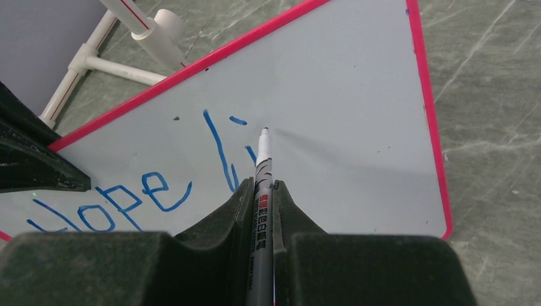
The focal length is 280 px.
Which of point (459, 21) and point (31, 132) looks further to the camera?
point (459, 21)

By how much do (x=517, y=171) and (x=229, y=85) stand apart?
1.132 ft

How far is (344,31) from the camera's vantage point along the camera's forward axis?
160 mm

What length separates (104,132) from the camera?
0.184 metres

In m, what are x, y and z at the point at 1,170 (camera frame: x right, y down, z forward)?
(-0.176, 0.012, 0.176)

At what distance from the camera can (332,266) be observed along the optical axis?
0.032 meters

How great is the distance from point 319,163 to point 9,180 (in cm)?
21.1

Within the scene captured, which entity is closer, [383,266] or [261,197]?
[383,266]

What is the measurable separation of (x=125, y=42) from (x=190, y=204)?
1.843ft

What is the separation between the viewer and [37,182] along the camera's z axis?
0.188 metres

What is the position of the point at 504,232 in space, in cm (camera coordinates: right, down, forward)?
(25.2, 8.9, 30.1)

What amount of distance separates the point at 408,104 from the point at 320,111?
2.41 inches

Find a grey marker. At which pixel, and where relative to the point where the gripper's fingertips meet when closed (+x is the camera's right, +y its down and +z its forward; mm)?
[263, 166], offset (-1, -11, 0)

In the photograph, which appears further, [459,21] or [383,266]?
[459,21]

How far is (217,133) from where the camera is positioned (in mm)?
192

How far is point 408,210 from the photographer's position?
0.816ft

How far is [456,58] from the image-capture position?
38.1 cm

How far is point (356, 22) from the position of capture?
6.22 inches
